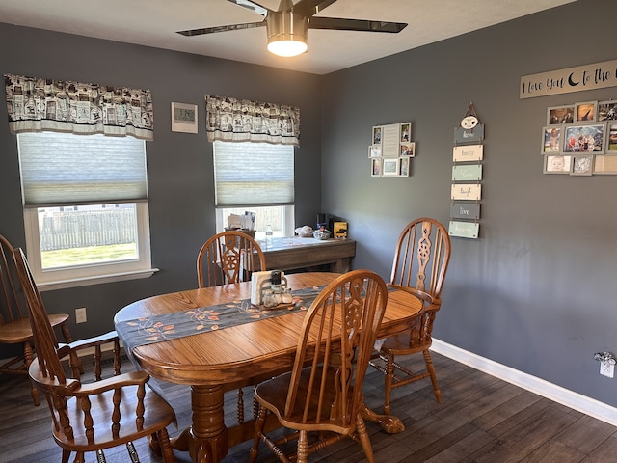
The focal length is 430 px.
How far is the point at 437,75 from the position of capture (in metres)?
3.28

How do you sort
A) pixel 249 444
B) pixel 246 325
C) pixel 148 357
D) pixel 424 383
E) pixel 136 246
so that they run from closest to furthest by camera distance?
pixel 148 357
pixel 246 325
pixel 249 444
pixel 424 383
pixel 136 246

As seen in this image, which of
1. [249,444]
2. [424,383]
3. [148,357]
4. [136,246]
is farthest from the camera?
[136,246]

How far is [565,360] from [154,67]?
3.60m

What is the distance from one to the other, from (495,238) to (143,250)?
8.94 ft

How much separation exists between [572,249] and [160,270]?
3.01 metres

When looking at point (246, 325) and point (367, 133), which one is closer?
point (246, 325)

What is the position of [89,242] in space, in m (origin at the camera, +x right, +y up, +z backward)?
(-1.69, -0.09, -3.29)

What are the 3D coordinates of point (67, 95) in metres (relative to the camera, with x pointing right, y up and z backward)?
(-1.71, 0.97, -3.03)

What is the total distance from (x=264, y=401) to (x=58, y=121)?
2.49 m

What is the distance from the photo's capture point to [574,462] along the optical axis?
2113mm

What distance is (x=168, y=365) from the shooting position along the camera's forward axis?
152cm

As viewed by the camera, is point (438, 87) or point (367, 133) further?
point (367, 133)

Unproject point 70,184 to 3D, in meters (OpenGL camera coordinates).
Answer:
(-1.74, 0.34, -3.13)

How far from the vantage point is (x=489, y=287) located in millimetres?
3064

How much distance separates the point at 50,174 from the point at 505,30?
329 cm

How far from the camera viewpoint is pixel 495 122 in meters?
2.92

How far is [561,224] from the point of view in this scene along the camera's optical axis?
262cm

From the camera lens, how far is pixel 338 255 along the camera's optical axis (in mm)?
4090

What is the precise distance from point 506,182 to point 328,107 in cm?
206

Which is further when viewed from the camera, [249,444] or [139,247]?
[139,247]

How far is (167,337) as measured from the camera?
1761 mm

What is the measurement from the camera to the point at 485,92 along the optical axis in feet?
9.75
